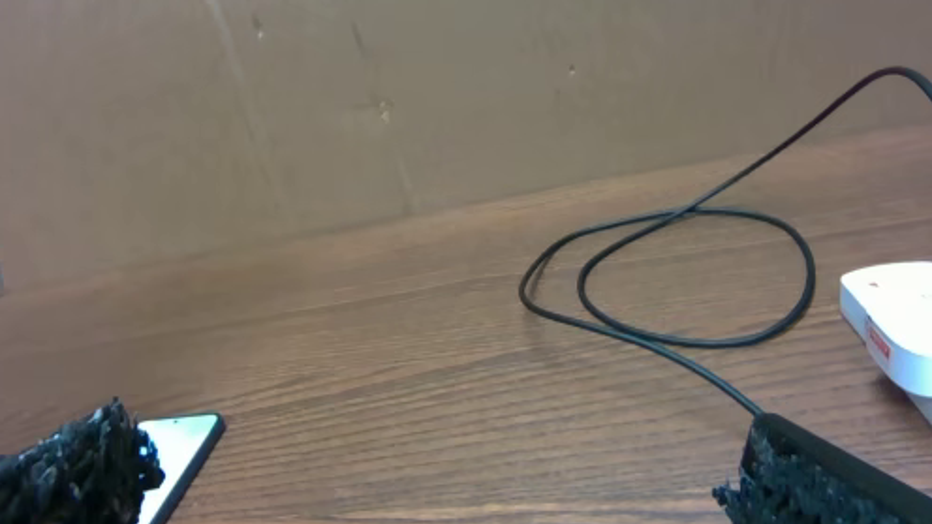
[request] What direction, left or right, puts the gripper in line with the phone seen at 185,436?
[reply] left
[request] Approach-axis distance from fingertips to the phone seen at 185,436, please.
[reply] around 236 mm
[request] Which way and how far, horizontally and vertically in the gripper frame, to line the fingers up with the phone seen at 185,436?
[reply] left 178 mm and down 230 mm
